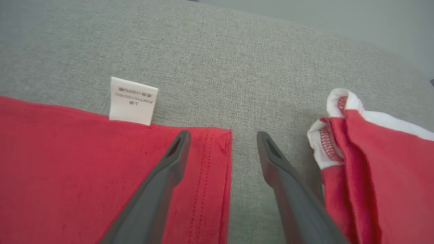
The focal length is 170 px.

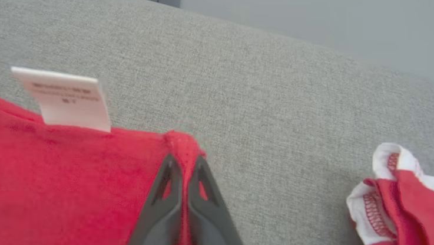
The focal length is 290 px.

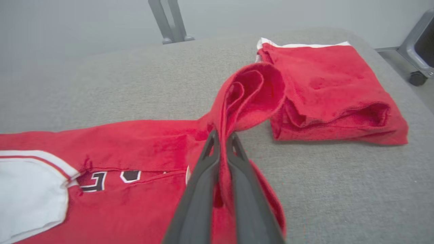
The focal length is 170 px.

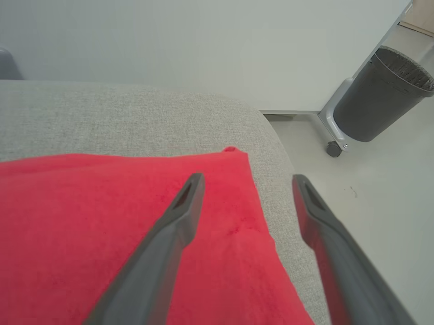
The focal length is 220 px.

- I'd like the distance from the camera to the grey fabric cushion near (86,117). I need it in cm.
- approx. 23.4 cm
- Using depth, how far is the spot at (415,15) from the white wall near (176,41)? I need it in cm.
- approx. 324.2 cm
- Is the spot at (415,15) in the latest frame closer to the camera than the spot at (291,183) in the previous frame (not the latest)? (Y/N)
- N
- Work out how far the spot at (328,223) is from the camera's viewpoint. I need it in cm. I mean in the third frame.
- approx. 15.4 cm
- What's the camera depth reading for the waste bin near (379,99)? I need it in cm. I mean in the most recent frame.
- approx. 76.0 cm
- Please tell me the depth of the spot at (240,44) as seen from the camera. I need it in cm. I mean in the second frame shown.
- approx. 25.3 cm
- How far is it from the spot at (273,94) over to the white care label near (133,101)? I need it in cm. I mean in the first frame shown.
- approx. 11.5 cm
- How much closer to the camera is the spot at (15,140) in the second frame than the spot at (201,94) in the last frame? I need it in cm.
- 17.9 cm
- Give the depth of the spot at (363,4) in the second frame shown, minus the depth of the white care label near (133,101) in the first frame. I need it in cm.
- 41.4 cm
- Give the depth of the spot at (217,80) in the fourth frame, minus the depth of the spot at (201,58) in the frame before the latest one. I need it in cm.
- 30.6 cm
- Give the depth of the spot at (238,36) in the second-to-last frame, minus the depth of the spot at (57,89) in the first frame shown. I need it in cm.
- 23.8 cm
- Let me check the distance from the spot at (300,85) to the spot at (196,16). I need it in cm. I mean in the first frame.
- approx. 13.7 cm
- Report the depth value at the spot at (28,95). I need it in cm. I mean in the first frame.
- approx. 12.2 cm
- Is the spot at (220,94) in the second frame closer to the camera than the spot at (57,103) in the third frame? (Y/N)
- Y
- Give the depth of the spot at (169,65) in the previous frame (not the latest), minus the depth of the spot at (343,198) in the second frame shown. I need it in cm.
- 12.9 cm
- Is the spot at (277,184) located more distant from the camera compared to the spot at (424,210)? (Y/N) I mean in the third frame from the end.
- Y
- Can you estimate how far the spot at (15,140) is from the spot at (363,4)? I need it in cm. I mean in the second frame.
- approx. 55.0 cm
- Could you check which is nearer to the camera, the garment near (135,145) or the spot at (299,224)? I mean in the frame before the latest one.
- the spot at (299,224)
